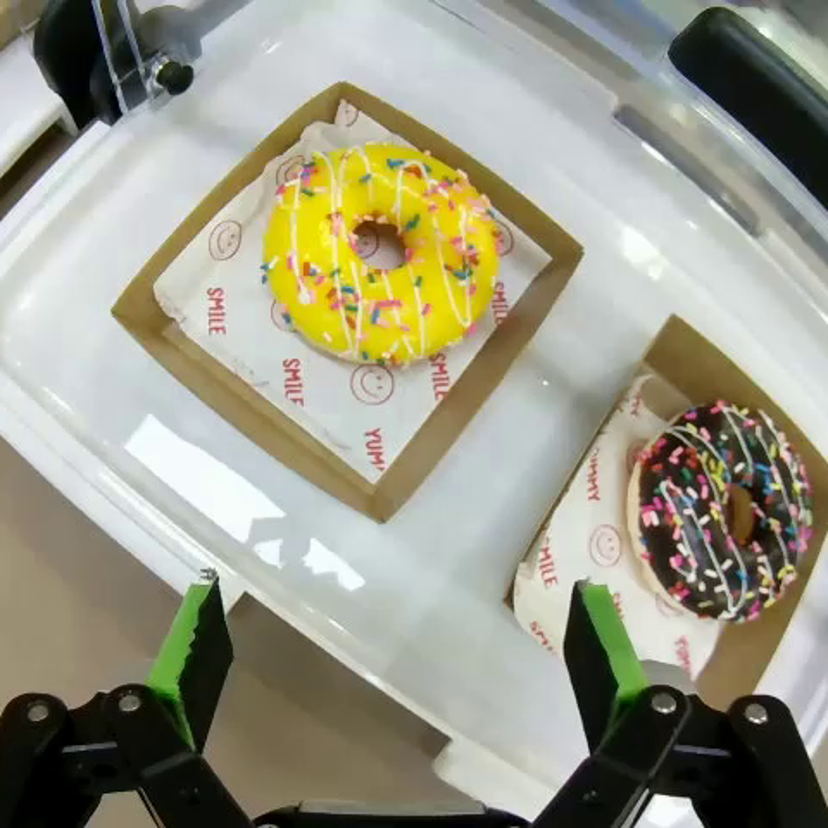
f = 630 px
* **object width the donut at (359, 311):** 91 mm
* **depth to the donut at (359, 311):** 227 mm
